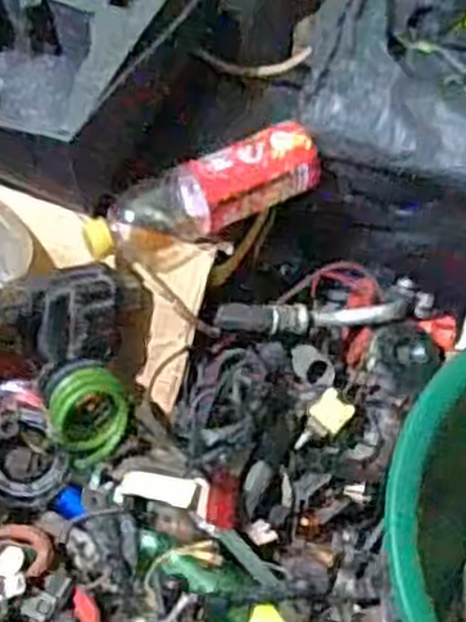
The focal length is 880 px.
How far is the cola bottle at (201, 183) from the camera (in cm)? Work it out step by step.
Endpoints: (87, 247), (317, 148)
True span ≈ 19.8 cm
Apparent span = √((317 − 87)² + (247 − 148)²) = 250 px
Depth = focal length × true span / apparent span = 880 × 19.8 / 250 = 69.7 cm
